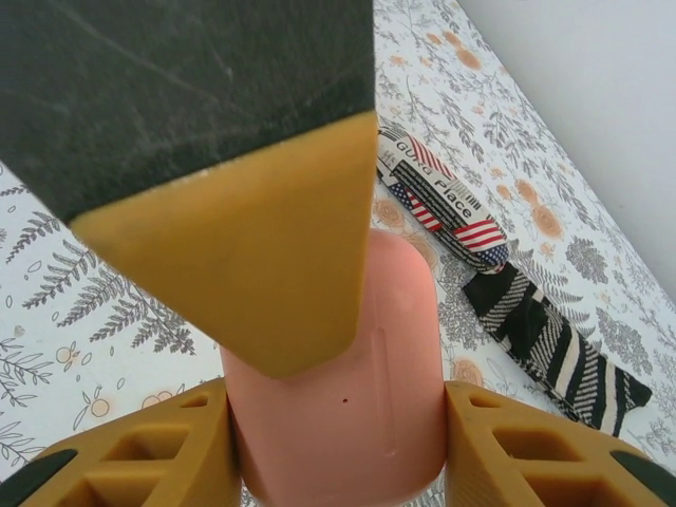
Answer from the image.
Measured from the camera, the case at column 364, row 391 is 0.08 meters away.
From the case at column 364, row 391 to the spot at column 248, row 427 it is 0.02 meters.
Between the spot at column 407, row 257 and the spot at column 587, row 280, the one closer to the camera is the spot at column 407, row 257.
